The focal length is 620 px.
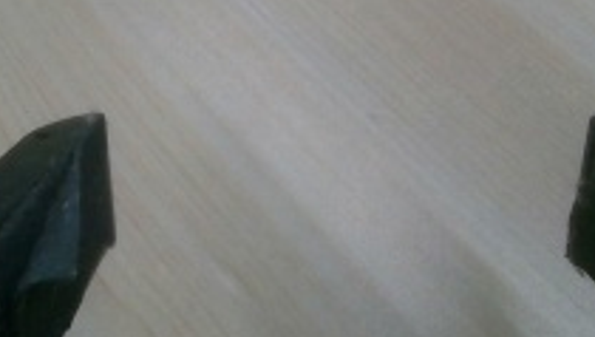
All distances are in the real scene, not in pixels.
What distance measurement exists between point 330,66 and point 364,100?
1.3 cm

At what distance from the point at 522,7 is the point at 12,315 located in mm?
140

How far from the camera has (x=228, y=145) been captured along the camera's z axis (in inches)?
5.71

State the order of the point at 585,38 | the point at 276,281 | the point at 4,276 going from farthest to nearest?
the point at 585,38
the point at 276,281
the point at 4,276

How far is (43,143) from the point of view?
84 millimetres

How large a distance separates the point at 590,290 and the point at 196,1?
0.116 meters

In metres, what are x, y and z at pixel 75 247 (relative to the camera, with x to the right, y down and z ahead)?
(-0.030, 0.010, 0.083)

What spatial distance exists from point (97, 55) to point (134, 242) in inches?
2.01

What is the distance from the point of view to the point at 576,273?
133mm

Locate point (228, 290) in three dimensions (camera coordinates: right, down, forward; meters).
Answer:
(-0.015, 0.025, 0.133)

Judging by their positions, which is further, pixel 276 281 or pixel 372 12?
pixel 372 12

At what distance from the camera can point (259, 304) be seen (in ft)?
0.432

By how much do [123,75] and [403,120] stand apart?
0.231 feet

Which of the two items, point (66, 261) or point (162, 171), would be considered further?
point (162, 171)

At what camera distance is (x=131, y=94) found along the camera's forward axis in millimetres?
151

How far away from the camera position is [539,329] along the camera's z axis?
0.422 ft

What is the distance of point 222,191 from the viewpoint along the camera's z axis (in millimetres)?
141

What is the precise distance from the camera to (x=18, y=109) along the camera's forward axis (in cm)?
15.0

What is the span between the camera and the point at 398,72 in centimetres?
15.2

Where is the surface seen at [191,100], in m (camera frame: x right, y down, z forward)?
(-0.026, -0.017, 0.150)

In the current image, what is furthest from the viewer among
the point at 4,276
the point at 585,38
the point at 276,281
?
the point at 585,38
